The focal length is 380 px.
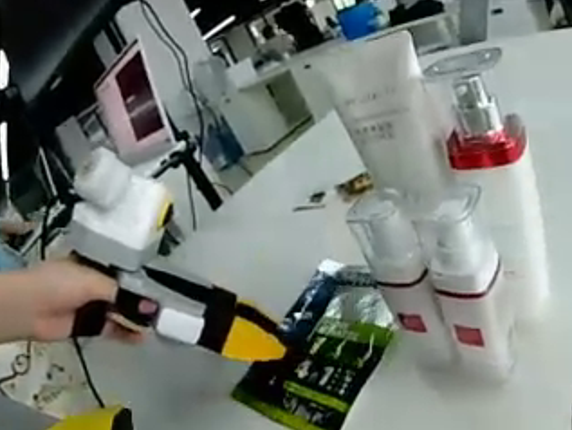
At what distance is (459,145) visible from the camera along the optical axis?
16.5 centimetres

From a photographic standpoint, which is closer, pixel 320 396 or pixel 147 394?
pixel 320 396

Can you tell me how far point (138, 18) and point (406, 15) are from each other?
317.6 centimetres

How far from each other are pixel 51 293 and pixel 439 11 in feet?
8.639

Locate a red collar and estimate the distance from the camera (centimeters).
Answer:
[488, 149], 15.3 centimeters

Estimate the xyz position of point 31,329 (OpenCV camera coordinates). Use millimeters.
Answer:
(-201, 81, 238)

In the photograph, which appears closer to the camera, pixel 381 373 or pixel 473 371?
pixel 473 371

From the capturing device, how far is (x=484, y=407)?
173 millimetres

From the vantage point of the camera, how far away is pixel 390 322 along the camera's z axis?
0.267m

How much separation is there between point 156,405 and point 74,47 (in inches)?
27.35

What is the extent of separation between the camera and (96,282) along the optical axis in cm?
24.8

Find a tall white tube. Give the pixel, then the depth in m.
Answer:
(385, 114), 0.188 m

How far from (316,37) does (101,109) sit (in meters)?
3.840

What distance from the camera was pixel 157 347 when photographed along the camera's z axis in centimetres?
41.4

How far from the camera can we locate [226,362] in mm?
330

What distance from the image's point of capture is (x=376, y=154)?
0.205 metres

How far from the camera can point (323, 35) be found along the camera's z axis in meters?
4.199

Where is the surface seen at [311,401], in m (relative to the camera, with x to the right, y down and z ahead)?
(0.014, 0.129, 0.242)
